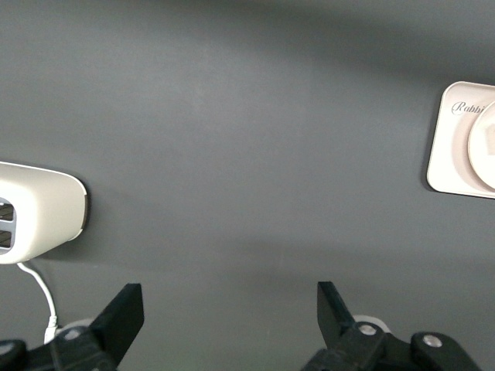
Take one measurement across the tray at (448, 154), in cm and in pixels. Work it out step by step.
True span ~ 22.5 cm
Edge pixels: (459, 194), (473, 82)
Span in pixels = sqrt((473 - 459)**2 + (194 - 82)**2) = 113 px
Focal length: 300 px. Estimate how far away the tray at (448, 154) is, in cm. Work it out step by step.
Distance = focal length * true span / span in pixels = 300 * 22.5 / 113 = 59.7 cm
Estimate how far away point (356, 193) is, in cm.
61.5
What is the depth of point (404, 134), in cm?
60.4
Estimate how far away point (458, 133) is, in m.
0.605
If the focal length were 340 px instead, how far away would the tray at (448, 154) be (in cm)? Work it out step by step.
Distance = focal length * true span / span in pixels = 340 * 22.5 / 113 = 67.7 cm
